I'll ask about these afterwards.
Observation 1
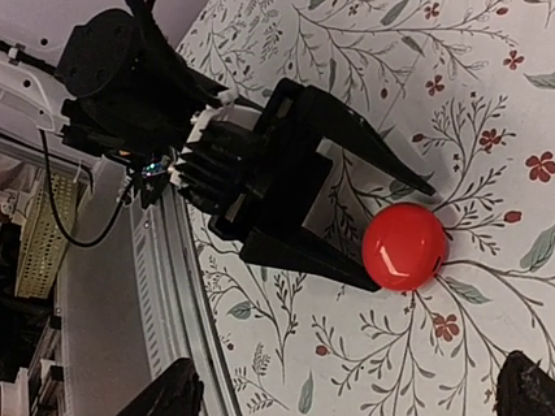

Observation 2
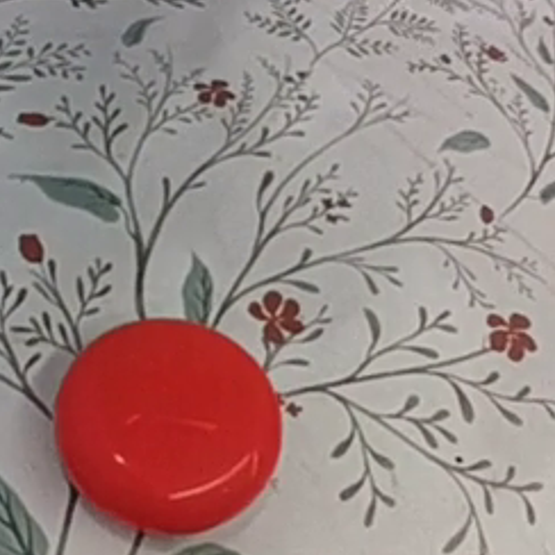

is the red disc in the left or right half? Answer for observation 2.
Left
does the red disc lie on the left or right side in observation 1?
Right
